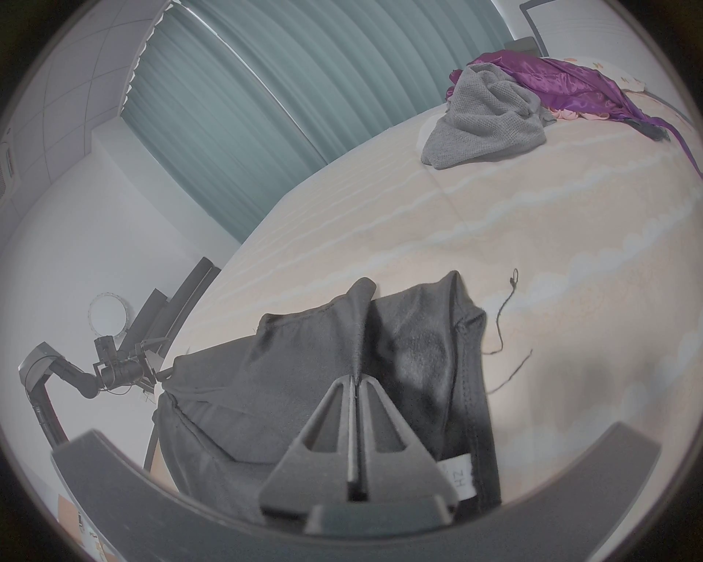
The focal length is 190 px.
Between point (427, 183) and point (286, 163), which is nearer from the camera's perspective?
point (427, 183)

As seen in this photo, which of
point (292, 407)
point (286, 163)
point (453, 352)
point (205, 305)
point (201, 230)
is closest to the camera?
point (453, 352)

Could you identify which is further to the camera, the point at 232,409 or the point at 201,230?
the point at 201,230

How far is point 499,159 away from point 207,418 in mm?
471

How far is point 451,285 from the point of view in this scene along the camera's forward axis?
10.8 cm

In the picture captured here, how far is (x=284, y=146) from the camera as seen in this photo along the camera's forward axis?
1.351 metres

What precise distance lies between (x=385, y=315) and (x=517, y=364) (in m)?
0.081

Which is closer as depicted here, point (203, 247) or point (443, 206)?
point (443, 206)

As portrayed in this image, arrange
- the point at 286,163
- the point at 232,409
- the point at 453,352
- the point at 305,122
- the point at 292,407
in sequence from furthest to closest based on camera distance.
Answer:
the point at 286,163
the point at 305,122
the point at 232,409
the point at 292,407
the point at 453,352

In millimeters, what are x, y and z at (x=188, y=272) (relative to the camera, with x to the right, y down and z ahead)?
(-1896, -94, 1782)

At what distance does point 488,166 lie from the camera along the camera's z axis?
6.74 inches

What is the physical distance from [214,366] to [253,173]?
1955 millimetres

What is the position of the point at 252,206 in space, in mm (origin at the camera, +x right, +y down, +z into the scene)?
(-1118, -836, 1908)

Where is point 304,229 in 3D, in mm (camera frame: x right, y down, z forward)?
(-100, -110, 393)

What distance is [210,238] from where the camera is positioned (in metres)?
2.056

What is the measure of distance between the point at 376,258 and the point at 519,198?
0.142 meters

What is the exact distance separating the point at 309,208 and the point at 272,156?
1428mm

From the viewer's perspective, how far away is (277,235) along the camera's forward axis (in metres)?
0.512

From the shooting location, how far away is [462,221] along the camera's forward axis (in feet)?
0.479

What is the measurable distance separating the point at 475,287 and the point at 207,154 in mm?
2443

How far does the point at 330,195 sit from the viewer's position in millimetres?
453

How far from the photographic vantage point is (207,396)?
18.7cm

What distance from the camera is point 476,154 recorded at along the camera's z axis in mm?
176
